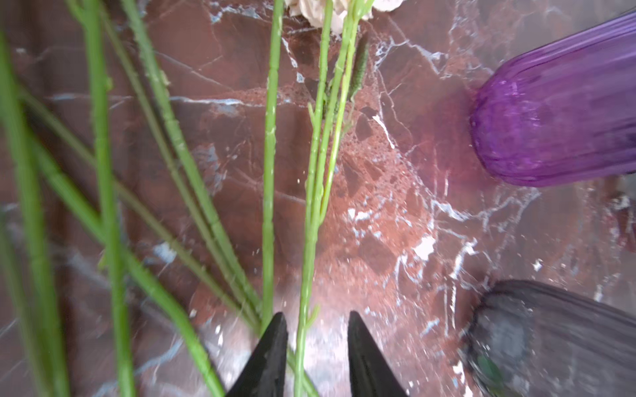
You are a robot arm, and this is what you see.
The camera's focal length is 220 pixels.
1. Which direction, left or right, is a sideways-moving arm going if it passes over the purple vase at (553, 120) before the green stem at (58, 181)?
left
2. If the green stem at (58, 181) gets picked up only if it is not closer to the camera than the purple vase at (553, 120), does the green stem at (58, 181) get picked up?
no
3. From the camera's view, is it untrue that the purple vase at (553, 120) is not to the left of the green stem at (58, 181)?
no
